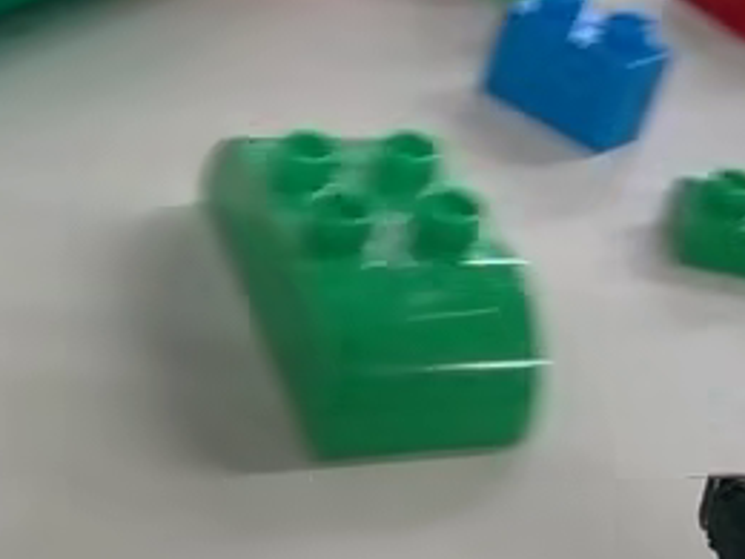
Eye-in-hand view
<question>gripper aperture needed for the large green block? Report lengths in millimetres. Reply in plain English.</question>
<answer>Roughly 35 mm.</answer>
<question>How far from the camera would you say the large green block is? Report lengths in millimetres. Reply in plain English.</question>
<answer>Roughly 147 mm.</answer>
